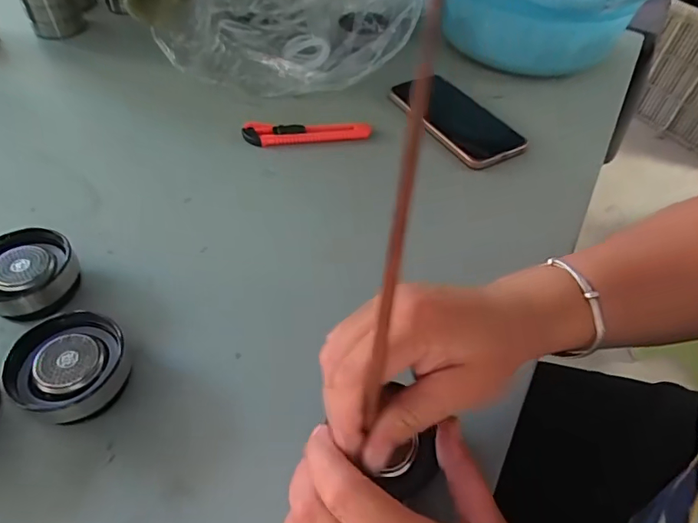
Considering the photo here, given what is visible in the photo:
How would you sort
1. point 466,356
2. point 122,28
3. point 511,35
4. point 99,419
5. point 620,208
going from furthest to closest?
point 620,208
point 122,28
point 511,35
point 99,419
point 466,356

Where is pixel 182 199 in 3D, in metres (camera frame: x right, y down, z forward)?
(-0.154, -0.057, 0.433)

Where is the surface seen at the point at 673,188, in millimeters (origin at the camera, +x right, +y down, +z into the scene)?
(1138, -257, 1632)

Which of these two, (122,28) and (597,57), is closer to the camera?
(597,57)

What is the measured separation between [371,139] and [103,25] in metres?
0.479

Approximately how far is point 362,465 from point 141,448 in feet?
0.493

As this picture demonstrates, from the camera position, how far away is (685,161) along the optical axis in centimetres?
167.1

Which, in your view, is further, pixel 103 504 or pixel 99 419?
pixel 99 419

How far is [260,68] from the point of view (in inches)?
23.35

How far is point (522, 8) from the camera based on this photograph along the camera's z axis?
514mm

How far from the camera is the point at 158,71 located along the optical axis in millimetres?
570

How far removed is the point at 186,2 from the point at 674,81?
5.902ft

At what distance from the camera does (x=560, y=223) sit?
0.601m

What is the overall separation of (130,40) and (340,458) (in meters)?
0.656

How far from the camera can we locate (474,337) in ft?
0.778

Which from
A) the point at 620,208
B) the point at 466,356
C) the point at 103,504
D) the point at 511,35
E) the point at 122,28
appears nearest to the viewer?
the point at 466,356

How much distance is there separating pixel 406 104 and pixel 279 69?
161 mm

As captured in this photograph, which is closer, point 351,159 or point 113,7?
point 351,159

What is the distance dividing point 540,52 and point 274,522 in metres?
0.561

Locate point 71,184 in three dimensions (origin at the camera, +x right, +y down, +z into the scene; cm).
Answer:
(-26.9, -7.5, 45.2)

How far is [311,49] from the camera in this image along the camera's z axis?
608 mm

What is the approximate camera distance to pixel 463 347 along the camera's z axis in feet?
0.768

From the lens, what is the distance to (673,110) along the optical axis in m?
1.714
